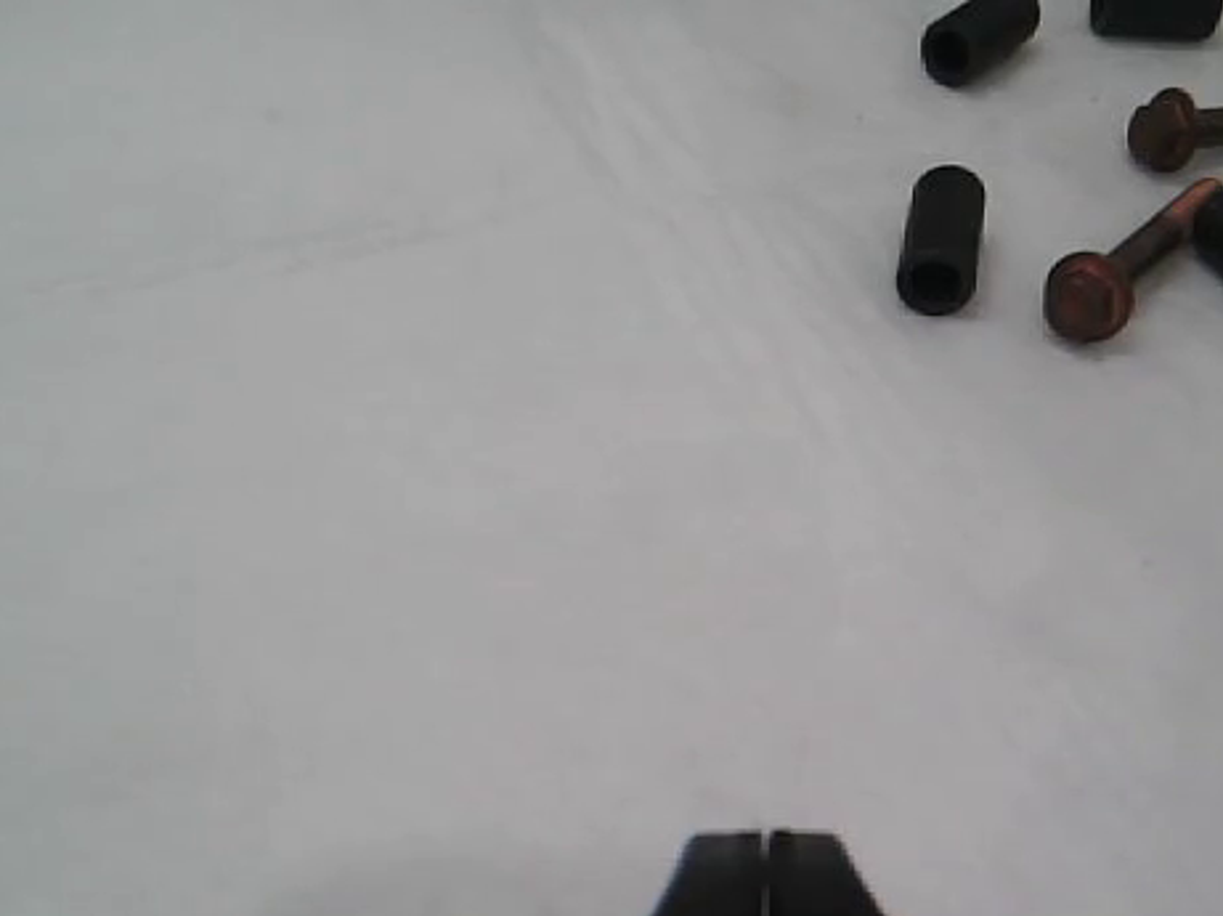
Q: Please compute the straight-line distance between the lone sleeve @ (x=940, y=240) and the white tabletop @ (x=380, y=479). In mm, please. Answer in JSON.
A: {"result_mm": 130}
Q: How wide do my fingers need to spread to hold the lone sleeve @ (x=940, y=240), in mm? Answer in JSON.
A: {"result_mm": 17}
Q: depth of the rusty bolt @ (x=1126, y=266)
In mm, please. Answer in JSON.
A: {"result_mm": 299}
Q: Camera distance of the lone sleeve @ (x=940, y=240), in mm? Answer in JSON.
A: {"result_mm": 287}
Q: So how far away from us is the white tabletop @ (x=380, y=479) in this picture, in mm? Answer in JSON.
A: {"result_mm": 250}
